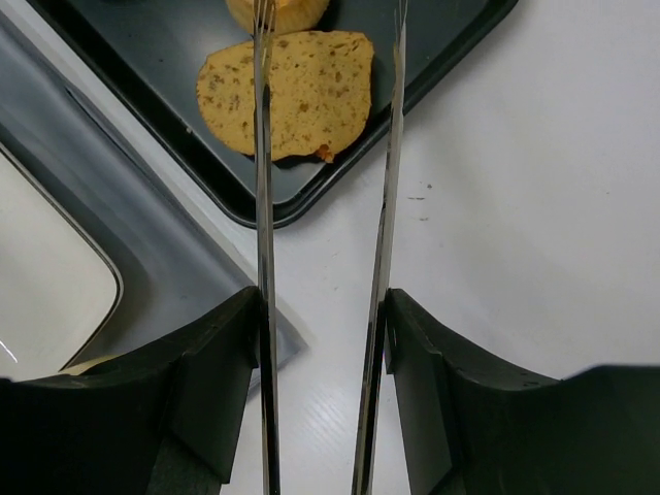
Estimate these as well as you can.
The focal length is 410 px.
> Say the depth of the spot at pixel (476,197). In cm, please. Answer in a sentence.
I'd say 26.2 cm.
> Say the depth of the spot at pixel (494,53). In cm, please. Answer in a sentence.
I'd say 25.3 cm.
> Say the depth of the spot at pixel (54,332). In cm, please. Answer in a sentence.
I'd say 29.1 cm.
